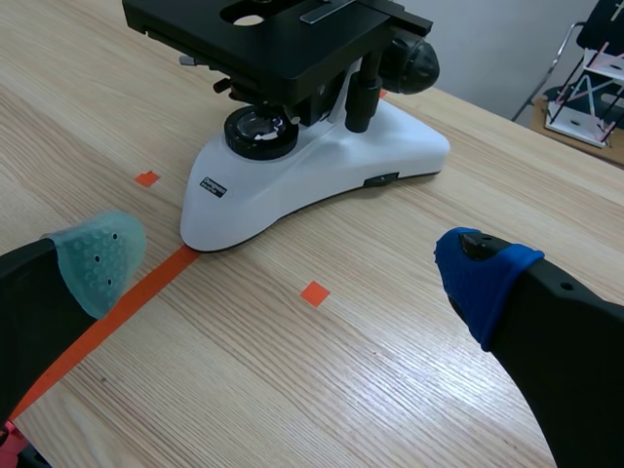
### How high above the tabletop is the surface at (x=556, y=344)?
About 22.9 cm.

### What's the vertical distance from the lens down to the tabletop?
About 29.7 cm.

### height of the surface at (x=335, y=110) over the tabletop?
About 8.9 cm.

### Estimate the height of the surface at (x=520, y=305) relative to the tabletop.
About 22.3 cm.

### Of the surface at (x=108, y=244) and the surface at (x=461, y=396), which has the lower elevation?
The surface at (x=461, y=396).

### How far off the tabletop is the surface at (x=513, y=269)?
About 22.7 cm.

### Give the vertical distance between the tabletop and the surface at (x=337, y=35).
About 18.6 cm.

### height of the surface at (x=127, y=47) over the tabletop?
About 0.0 cm.

